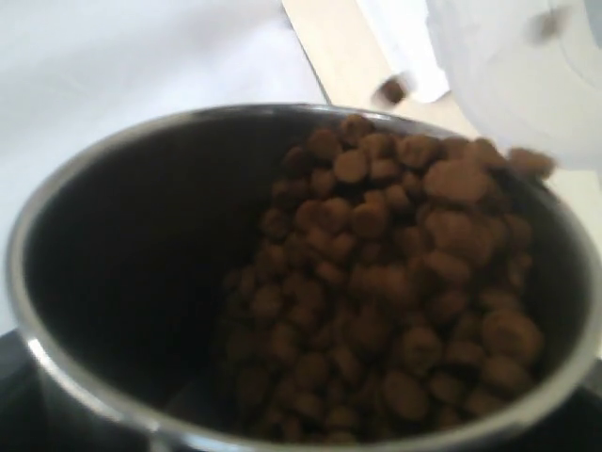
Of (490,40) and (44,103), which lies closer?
(490,40)

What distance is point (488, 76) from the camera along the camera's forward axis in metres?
0.124

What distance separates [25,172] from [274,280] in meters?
0.383

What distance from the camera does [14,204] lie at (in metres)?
0.400

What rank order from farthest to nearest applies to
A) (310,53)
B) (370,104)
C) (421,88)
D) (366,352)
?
(310,53) → (370,104) → (421,88) → (366,352)

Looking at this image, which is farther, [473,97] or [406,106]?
[406,106]

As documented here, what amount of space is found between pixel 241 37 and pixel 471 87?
0.427 metres

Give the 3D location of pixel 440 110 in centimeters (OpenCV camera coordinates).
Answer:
(11.7, -7.7, 38.3)

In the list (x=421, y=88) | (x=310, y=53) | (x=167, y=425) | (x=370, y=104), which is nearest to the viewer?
(x=167, y=425)

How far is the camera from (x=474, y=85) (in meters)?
0.123

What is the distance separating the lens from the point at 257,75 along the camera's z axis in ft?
1.650

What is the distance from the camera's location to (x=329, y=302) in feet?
0.312

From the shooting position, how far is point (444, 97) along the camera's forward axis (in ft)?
1.228

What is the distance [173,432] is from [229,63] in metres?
0.481

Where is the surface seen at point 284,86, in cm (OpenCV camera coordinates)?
(-1.6, -13.1, 51.1)

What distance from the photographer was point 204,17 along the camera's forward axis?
0.496 meters

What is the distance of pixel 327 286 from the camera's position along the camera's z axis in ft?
0.320

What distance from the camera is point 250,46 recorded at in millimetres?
508

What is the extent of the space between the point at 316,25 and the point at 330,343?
45.6cm

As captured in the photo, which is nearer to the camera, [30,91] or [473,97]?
[473,97]

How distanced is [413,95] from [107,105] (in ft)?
0.929

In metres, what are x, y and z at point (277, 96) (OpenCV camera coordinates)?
(-0.023, -0.118, 0.506)

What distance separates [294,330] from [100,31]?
45.0cm
